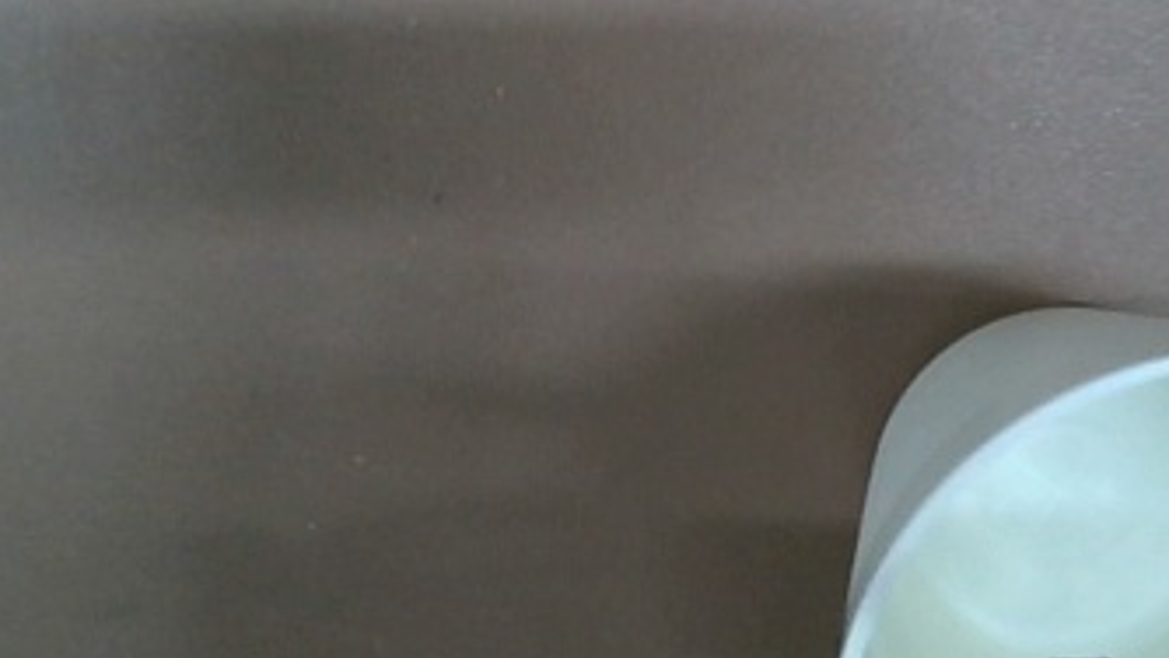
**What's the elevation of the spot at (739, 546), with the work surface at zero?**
around 0.000 m

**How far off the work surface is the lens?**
around 0.198 m

